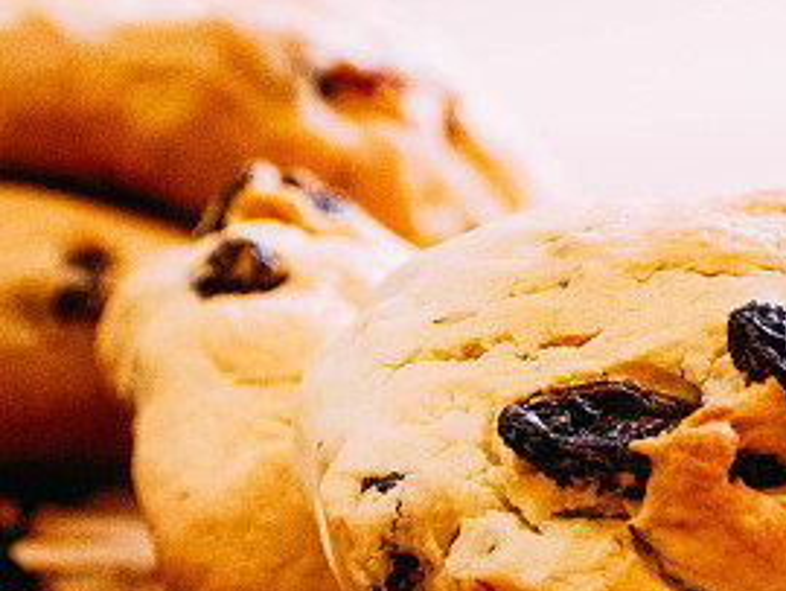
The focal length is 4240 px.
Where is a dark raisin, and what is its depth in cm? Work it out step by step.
Location: (589, 432)
Endpoints: (499, 435), (691, 411)
Size in pixels = sqrt((691 - 499)^2 + (435 - 411)^2) = 193 px
Physical size: about 1.3 cm
Depth = focal length * physical size / size in pixels = 4240 * 1.3 / 193 = 28.6 cm
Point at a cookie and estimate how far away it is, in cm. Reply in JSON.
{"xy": [755, 476], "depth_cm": 28.2}
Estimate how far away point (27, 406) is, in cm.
35.0
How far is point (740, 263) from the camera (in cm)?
29.3
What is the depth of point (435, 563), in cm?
28.3
